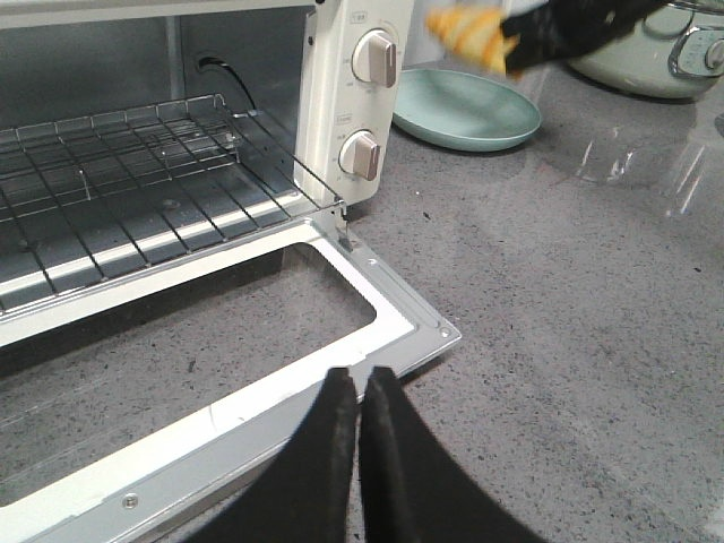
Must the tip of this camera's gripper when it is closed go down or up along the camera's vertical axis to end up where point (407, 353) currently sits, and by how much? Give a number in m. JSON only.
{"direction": "down", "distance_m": 0.029}

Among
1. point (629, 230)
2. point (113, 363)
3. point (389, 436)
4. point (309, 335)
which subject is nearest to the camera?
point (389, 436)

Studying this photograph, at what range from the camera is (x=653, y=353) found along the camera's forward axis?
15.64 inches

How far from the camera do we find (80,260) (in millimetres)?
348

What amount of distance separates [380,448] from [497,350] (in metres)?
0.318

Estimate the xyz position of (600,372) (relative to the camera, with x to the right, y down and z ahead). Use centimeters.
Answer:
(16.0, 8.3, 37.8)

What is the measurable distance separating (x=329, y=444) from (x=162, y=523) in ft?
0.691

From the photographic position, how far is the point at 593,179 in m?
0.586

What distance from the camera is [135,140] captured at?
1.571ft

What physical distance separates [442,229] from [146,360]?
264 mm

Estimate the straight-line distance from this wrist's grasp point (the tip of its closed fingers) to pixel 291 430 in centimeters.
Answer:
18.3

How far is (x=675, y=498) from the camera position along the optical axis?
31.1 centimetres

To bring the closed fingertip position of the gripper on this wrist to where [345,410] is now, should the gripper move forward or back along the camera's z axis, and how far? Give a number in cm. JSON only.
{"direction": "back", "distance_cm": 2.4}

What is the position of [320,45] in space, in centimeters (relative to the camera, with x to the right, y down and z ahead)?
(-2.7, -13.0, 35.8)

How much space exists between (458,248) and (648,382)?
0.171 m

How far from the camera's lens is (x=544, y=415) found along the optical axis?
1.135 feet

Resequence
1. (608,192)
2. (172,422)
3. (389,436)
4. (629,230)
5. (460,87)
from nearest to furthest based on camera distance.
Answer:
(389,436) → (172,422) → (629,230) → (608,192) → (460,87)

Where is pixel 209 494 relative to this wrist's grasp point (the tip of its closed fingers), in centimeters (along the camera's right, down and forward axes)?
(-7.1, 8.2, 14.8)

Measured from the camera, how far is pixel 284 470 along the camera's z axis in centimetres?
7.5

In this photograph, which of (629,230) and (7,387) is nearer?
(7,387)

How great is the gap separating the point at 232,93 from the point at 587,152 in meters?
0.400

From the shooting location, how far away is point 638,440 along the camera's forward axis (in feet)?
1.110

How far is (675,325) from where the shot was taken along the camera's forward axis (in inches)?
16.66

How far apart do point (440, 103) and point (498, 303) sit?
347 millimetres

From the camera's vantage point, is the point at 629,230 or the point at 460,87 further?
the point at 460,87

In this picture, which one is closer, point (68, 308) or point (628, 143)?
point (68, 308)

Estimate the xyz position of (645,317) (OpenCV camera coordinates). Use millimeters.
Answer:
(214, 52, 426)
